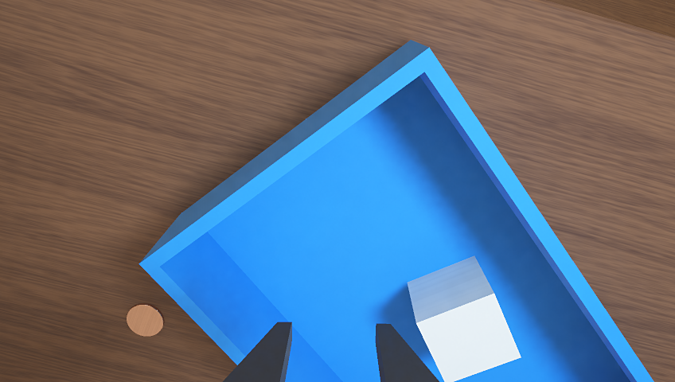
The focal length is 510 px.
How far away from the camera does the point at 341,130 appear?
19.6cm

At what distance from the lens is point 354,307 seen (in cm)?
28.3

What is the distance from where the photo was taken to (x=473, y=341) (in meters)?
0.244

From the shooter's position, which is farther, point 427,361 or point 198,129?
point 427,361

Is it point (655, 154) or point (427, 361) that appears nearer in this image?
point (655, 154)

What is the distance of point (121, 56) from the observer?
0.244 metres

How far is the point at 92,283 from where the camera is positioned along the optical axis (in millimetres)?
285

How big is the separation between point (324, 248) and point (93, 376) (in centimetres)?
16.4

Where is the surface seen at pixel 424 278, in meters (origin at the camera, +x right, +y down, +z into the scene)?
(0.047, 0.047, 0.273)

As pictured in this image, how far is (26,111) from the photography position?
0.831ft

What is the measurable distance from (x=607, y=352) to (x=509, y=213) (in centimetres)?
10.7

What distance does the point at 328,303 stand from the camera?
0.927 feet

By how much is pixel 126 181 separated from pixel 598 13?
109.1 cm

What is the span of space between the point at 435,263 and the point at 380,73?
0.112 meters

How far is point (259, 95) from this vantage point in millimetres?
249

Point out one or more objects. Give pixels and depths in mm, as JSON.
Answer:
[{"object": "block", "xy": [462, 321], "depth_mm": 240}, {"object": "bin", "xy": [383, 239], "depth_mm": 269}, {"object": "coin", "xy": [145, 319], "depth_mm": 289}]

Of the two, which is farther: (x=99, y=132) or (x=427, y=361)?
(x=427, y=361)

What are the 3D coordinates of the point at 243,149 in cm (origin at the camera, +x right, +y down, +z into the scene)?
(-4.8, -2.1, 25.8)
